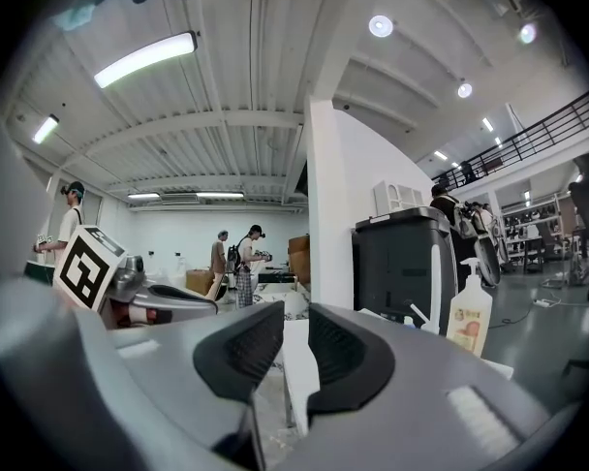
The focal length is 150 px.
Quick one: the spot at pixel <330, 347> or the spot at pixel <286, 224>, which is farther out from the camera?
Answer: spot at pixel <286, 224>
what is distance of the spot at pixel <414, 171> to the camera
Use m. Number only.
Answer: 2.4
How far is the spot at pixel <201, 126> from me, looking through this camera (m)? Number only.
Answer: 1.4
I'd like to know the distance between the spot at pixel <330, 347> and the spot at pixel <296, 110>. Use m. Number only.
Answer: 2.2
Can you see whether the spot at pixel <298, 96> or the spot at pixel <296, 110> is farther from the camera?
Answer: spot at pixel <296, 110>
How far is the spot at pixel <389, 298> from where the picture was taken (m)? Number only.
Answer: 0.7
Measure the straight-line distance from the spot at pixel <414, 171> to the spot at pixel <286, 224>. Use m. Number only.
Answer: 3.4
